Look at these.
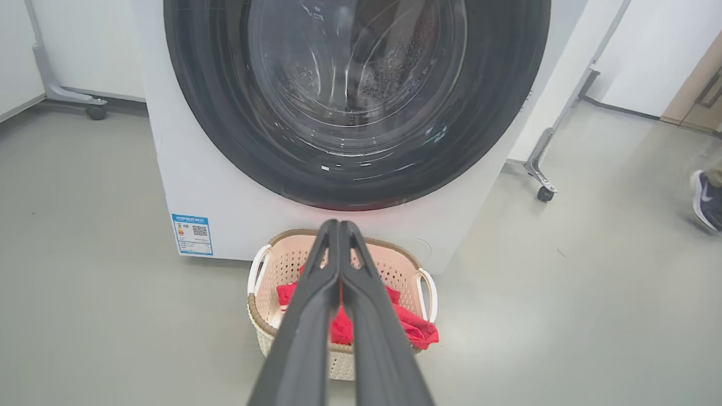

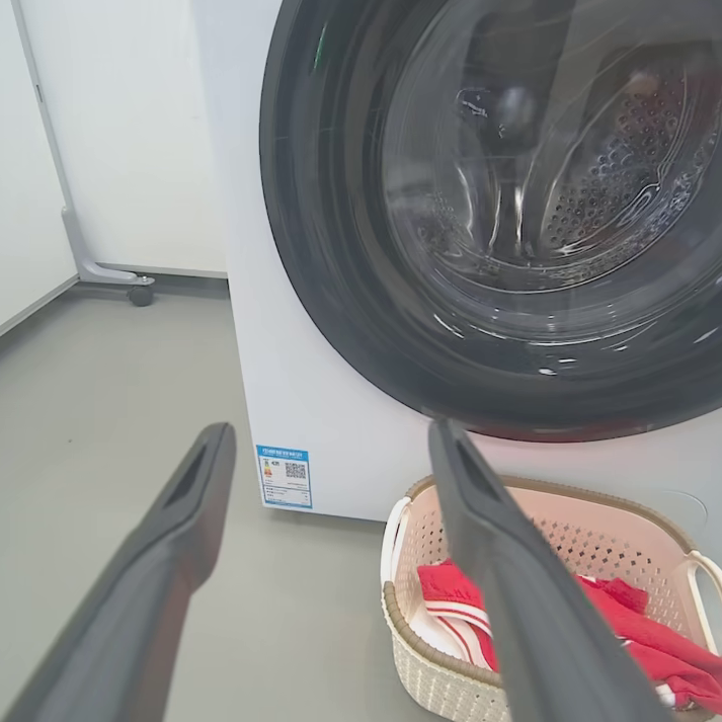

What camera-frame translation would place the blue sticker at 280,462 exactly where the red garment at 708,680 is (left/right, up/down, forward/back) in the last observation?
Right by 0.309 m, then down by 0.085 m, then back by 0.273 m
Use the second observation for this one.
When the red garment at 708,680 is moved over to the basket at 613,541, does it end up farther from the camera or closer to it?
Farther
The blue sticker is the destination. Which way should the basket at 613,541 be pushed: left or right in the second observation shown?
Left
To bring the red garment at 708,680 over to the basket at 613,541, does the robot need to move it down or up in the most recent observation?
Up
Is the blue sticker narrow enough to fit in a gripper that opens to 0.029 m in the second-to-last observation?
No
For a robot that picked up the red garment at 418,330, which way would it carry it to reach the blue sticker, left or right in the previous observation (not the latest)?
Left
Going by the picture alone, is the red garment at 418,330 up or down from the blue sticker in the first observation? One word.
Down
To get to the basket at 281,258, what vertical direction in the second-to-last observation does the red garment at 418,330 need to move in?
Up
